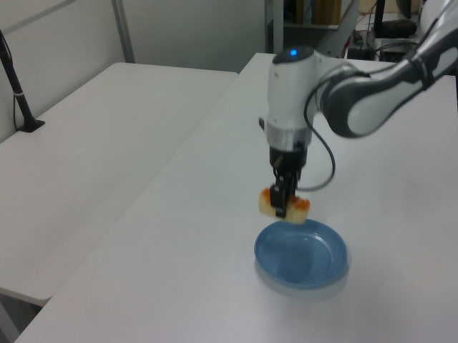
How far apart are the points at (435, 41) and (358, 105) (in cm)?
16.0
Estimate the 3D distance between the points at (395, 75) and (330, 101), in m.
0.11
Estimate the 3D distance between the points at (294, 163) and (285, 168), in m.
0.02
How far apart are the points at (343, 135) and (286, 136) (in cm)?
10.9
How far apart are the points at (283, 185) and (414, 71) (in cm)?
31.6
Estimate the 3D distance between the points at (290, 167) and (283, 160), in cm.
2.0
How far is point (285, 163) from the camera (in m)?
0.84
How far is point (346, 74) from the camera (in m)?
0.73
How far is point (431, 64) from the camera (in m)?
0.69
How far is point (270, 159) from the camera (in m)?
0.86
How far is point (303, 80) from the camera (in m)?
0.73
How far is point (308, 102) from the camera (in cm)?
76.3
